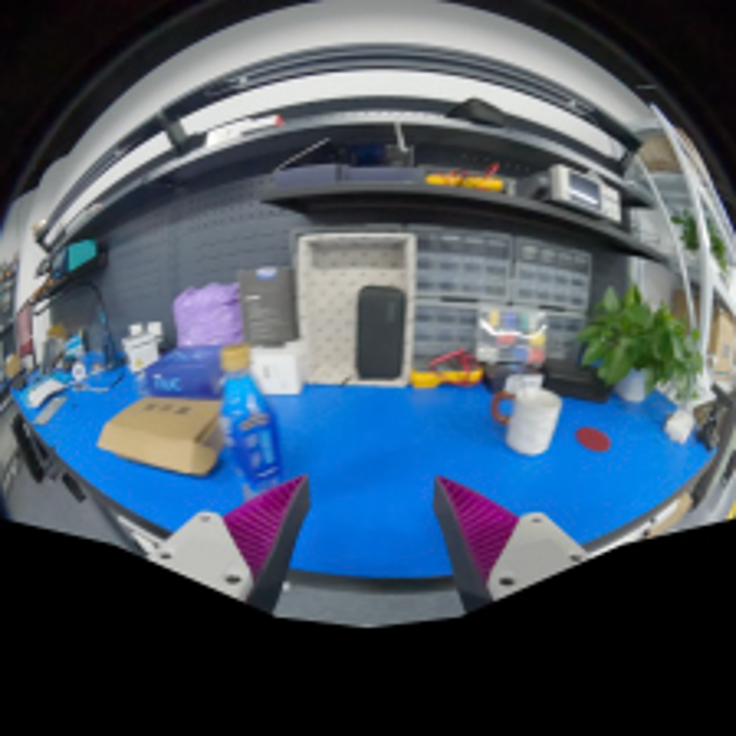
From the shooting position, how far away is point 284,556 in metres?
0.091

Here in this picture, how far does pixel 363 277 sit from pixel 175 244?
30.54 inches

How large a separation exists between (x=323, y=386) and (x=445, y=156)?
0.763m

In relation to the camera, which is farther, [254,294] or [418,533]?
[254,294]

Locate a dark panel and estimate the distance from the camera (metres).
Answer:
(382, 333), 0.640 metres

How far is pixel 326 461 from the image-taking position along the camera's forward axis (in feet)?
1.416

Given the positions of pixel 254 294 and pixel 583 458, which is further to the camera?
pixel 254 294

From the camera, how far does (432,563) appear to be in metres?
0.259

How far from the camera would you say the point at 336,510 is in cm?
33.8

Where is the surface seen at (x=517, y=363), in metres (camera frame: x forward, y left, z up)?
(0.668, -0.378, 0.009)

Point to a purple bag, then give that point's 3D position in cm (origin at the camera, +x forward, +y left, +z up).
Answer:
[211,317], at (67.0, 41.7, 13.0)

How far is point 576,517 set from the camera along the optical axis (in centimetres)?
27.7

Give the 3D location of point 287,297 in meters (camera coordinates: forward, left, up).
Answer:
(0.668, 0.201, 0.168)

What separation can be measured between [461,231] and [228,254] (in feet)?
2.424

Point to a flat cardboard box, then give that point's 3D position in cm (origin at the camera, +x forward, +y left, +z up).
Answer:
(159, 435), at (35.8, 33.9, -11.1)

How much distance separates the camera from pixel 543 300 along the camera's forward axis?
26.52 inches

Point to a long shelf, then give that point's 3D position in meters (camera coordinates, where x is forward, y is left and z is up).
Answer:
[428, 195], at (0.512, -0.122, 0.355)

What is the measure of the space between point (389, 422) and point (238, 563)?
481mm

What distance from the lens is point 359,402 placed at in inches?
24.04

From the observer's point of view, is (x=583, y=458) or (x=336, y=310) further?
(x=336, y=310)

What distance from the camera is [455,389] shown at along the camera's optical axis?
66.2 cm

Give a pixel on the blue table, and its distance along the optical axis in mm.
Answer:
(379, 478), 398 mm

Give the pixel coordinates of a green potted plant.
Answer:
(629, 340)
